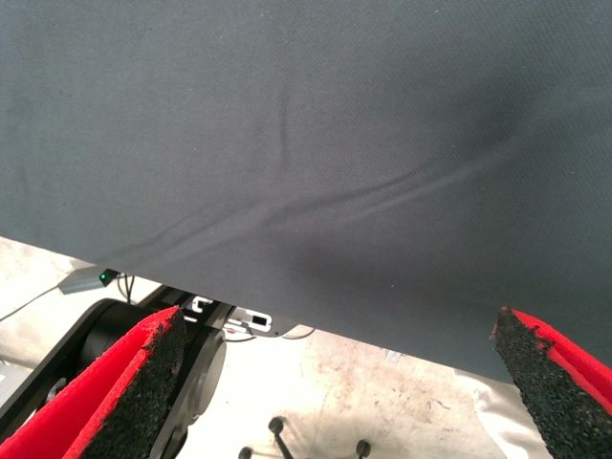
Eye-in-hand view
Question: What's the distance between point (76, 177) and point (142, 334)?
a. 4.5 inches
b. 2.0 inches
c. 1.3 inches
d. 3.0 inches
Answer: a

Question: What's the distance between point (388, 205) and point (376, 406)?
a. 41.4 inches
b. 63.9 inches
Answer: b

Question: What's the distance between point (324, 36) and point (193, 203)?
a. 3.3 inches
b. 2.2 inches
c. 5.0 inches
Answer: a

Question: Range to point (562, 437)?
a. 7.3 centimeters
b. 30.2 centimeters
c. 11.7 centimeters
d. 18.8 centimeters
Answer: a

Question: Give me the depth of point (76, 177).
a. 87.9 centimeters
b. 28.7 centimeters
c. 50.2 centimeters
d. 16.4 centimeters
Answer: d

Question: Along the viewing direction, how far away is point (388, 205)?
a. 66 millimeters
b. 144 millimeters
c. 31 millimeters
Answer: b

